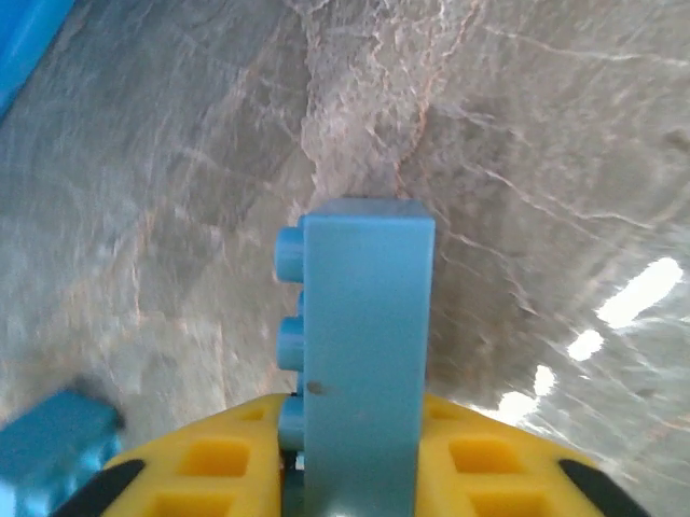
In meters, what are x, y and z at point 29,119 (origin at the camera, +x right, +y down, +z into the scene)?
(-0.082, -0.035, 0.107)

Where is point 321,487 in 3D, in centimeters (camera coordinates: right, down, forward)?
(-0.5, 4.0, 7.2)

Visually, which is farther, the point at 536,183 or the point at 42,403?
the point at 42,403

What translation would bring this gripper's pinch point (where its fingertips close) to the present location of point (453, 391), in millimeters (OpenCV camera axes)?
(25, -2, 7)

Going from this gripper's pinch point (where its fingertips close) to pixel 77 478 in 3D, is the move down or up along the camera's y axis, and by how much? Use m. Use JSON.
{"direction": "down", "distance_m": 0.022}

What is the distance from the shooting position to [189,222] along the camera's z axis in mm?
105

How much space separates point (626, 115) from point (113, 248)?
123mm

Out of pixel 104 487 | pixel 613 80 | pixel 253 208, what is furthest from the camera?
pixel 253 208

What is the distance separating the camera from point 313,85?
92 mm

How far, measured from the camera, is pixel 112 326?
0.117 m

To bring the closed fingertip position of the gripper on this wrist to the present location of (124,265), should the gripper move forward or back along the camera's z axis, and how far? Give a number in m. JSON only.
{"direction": "forward", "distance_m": 0.018}

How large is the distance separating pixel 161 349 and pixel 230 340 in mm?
21

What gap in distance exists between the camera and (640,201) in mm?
84

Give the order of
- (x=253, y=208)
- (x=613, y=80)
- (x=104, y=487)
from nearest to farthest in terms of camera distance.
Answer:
(x=104, y=487), (x=613, y=80), (x=253, y=208)

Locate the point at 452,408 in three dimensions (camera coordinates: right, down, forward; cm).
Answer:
(2.0, 3.0, 8.1)

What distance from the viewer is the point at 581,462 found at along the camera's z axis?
2.47 inches

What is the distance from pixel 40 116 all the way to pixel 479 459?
0.128 m

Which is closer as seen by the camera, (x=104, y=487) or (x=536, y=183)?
(x=104, y=487)

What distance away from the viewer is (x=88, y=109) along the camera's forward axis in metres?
0.104

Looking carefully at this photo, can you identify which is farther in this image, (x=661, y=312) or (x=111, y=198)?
(x=111, y=198)

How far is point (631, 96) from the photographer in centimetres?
8.0

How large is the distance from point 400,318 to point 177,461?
4.0 centimetres

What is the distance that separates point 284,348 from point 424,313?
0.98 inches

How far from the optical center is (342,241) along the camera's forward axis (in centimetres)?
6.3

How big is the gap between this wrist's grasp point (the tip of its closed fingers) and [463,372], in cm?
2.8

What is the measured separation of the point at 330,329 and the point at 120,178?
2.95 inches

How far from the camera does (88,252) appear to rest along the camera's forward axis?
113 millimetres
